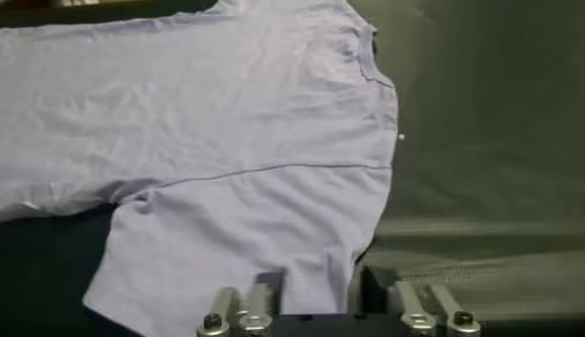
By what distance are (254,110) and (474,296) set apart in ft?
0.774

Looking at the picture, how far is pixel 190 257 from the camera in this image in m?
0.242

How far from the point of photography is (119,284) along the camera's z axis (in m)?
0.231

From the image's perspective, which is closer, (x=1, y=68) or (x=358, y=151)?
(x=358, y=151)

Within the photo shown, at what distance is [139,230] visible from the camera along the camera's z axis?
0.846 feet

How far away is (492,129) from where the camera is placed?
11.72 inches

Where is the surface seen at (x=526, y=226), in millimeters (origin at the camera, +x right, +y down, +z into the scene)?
(147, 36, 229)

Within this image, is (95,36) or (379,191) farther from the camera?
(95,36)

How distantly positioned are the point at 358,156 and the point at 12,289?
251 mm

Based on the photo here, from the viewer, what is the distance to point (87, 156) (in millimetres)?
329

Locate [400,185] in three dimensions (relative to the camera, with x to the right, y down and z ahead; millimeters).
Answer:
(77, 12, 266)

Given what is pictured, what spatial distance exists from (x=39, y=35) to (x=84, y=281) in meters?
0.434

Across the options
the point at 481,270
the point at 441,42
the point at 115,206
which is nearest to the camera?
the point at 481,270

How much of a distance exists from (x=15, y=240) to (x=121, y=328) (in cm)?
12.5

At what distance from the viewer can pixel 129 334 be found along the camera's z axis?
21.2 cm

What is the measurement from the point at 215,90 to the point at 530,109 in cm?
28.6

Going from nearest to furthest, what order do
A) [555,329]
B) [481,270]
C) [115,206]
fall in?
[555,329] < [481,270] < [115,206]

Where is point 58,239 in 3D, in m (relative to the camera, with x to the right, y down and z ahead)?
(-0.166, 0.051, 0.272)

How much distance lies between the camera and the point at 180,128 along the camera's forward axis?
34.4 centimetres

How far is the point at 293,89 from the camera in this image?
370mm

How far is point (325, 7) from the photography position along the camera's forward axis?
0.492 metres

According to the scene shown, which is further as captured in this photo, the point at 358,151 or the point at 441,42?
the point at 441,42

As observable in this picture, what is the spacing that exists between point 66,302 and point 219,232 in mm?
102
